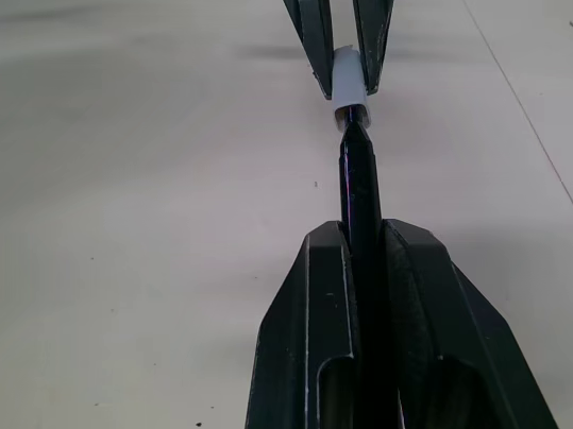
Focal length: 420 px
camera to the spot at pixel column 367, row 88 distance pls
4.9 in
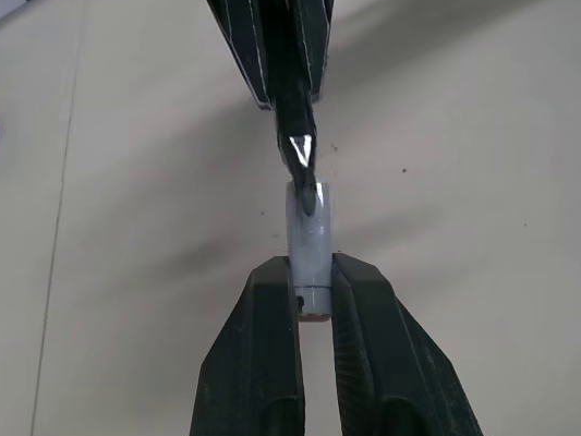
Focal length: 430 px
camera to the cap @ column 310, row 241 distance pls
3.7 in
